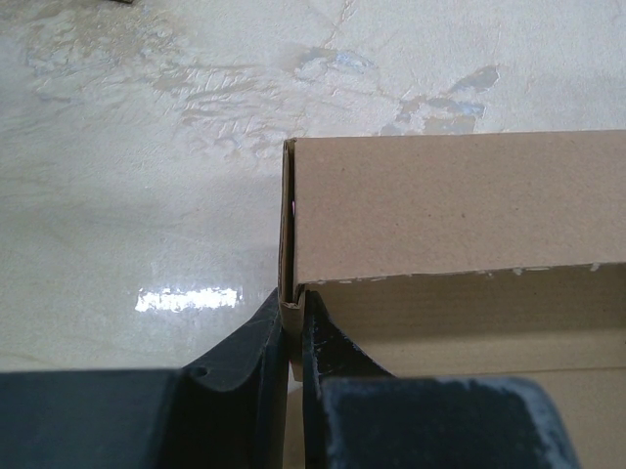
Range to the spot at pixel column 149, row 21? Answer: approximately 9.0in
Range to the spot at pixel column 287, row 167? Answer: approximately 4.2in
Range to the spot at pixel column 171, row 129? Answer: approximately 8.2in
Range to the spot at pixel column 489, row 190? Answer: approximately 3.9in
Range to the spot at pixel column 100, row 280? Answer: approximately 7.3in
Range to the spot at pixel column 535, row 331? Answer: approximately 6.7in
